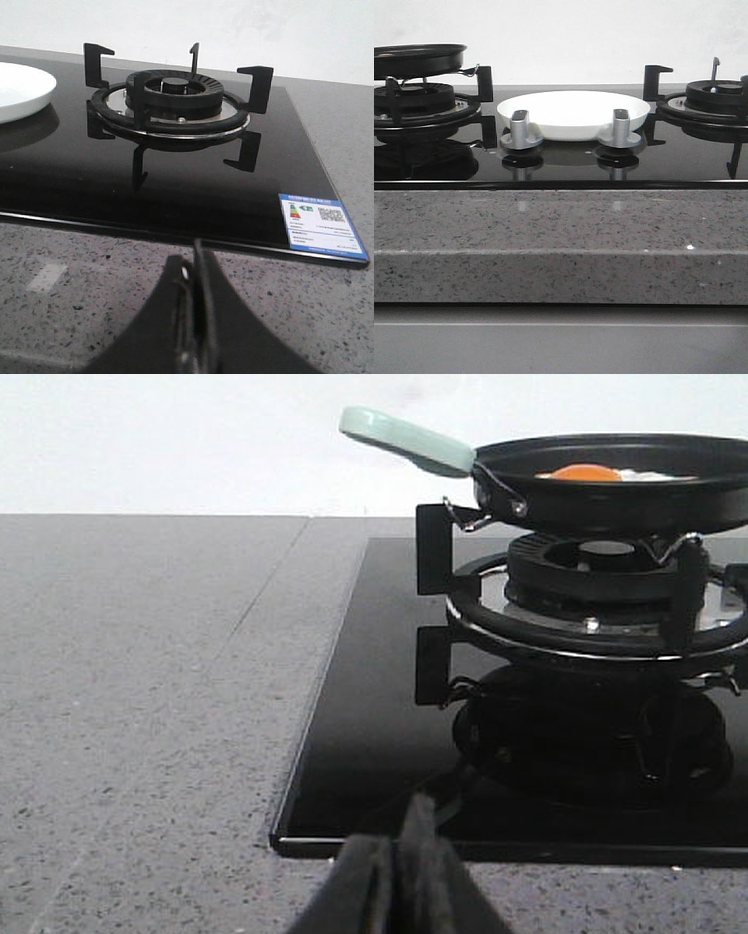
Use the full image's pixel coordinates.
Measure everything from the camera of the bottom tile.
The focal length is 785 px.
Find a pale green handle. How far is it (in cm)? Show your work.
Position in the image: (405, 434)
Edge pixels: (342, 417), (472, 467)
Span in pixels = √((472 - 342)² + (467 - 417)²) = 139 px
Actual span ≈ 6.2 cm
Depth = focal length · actual span / span in pixels = 785 · 6.2 / 139 = 35.0 cm
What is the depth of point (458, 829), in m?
0.26
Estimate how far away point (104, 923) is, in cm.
22.0
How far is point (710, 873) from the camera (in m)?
0.24
